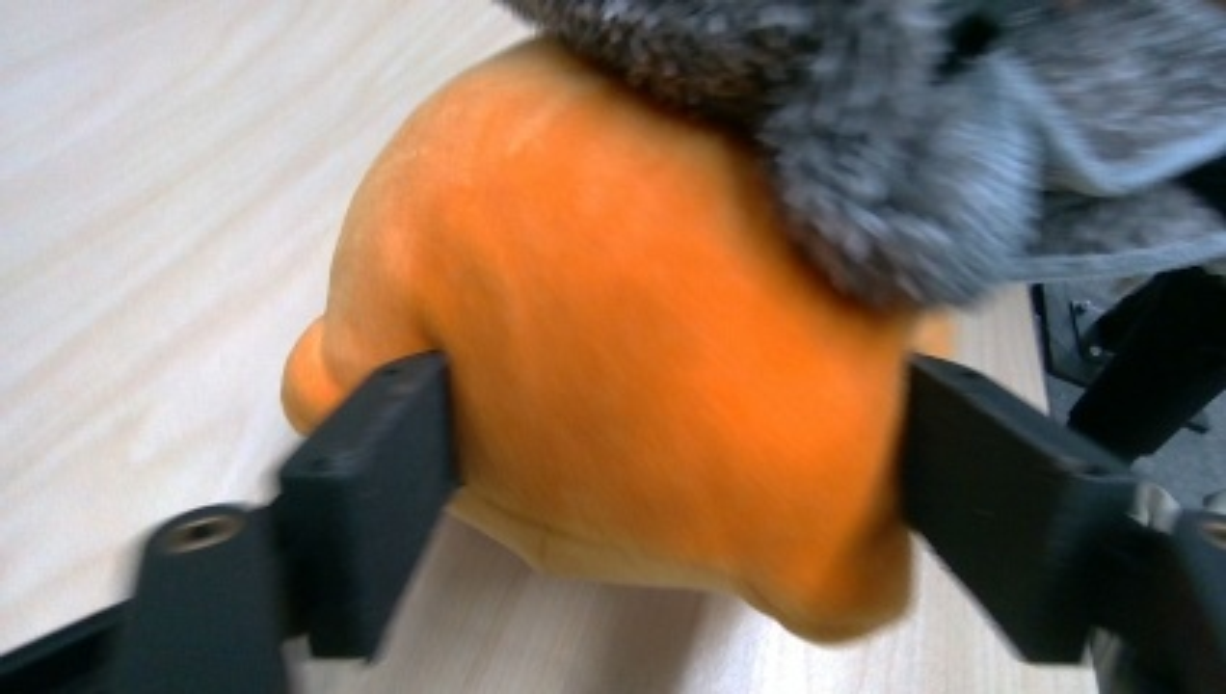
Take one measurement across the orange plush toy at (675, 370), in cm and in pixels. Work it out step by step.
Actual span ≈ 9.0 cm
Opposite edges: (353, 207), (895, 482)
Span in the image = √((895 - 353)² + (482 - 207)²) = 608 px
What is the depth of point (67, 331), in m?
0.176
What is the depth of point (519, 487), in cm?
9.1
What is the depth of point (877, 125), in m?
0.086
